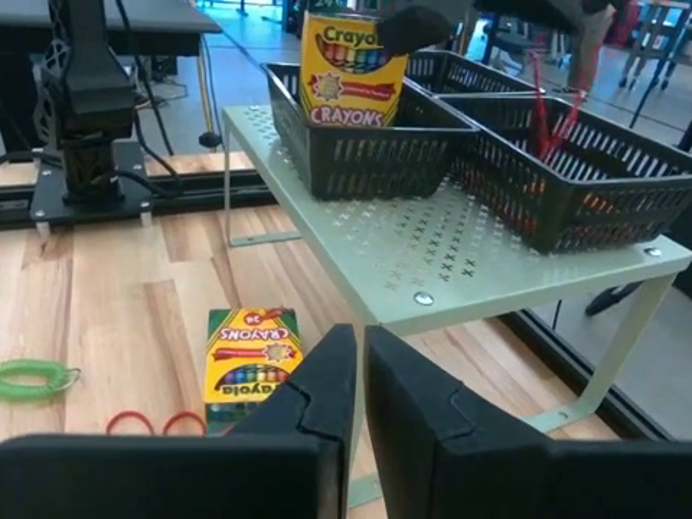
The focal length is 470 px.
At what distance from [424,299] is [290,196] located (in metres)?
0.120

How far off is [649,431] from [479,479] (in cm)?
38.1

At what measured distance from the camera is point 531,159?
0.842ft

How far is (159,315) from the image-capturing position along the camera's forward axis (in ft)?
1.353

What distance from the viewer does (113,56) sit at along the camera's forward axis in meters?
0.451

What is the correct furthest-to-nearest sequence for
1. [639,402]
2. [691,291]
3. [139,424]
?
1. [691,291]
2. [639,402]
3. [139,424]

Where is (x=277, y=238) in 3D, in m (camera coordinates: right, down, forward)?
(-0.081, -0.024, 0.544)

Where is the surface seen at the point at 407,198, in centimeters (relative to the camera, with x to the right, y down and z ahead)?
(4.1, -4.1, 32.0)

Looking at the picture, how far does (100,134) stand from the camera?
48.5 cm

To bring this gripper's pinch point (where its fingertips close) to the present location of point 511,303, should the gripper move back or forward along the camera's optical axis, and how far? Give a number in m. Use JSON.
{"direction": "forward", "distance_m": 0.136}

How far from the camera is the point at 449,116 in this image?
315 mm

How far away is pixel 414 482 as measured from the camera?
0.071 meters

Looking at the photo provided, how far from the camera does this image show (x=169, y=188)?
0.580 metres

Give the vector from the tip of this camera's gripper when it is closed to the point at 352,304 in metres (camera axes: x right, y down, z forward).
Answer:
(-0.002, 0.003, 0.124)

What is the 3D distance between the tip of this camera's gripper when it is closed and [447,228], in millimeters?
196

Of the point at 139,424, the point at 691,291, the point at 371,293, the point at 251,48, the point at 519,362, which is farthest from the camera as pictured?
the point at 251,48

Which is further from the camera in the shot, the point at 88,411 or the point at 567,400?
the point at 567,400

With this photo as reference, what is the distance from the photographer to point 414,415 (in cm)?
7.0

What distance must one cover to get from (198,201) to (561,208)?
17.13 inches

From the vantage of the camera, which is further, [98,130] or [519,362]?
[98,130]

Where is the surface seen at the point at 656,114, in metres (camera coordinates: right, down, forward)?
(2.571, -1.200, 3.985)

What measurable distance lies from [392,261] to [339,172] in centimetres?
7.0

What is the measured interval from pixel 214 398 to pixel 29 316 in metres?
0.203

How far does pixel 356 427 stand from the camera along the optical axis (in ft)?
0.841

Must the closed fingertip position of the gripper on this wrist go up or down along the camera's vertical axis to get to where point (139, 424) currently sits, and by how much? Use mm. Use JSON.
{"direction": "down", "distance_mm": 97}

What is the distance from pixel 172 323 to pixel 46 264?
0.521 feet

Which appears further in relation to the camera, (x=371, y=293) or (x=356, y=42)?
(x=356, y=42)
